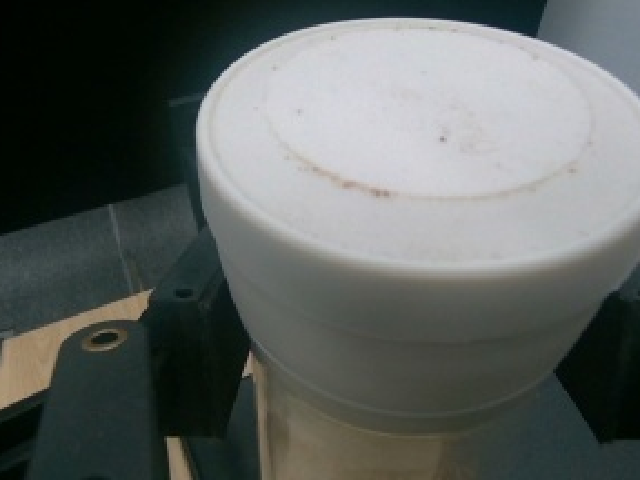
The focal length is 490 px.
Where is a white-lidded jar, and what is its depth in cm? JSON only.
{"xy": [432, 158], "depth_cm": 5.9}
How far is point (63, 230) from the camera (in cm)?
170.8
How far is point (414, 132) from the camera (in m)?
0.062
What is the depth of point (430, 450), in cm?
7.1
